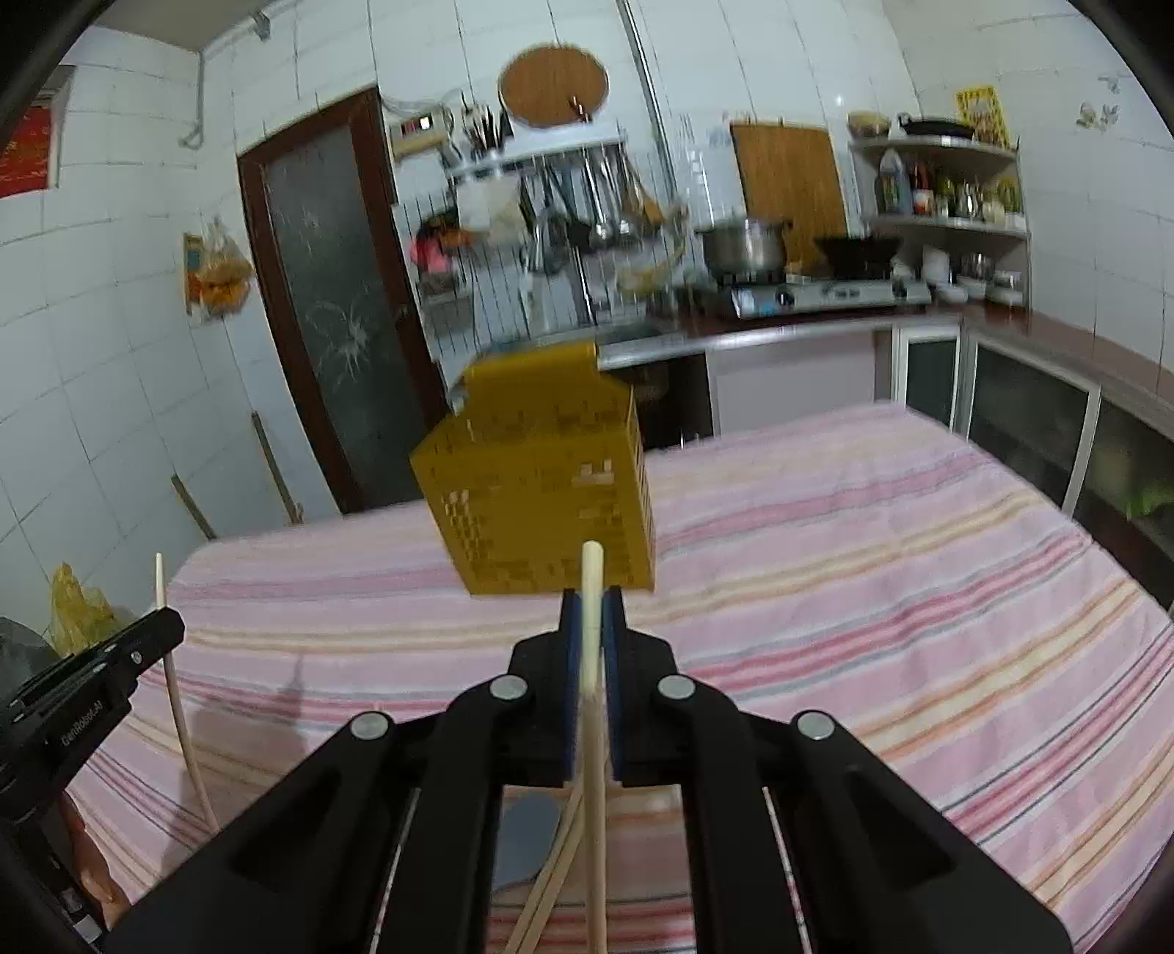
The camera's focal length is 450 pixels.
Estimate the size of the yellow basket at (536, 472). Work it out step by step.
True size ≈ 18.0 cm
Edge pixels: (511, 355), (546, 591)
Size in the image = √((546 - 511)² + (591 - 355)²) = 239 px
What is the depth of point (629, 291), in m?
1.405
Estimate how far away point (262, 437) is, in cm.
155.1
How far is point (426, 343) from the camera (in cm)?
150.3
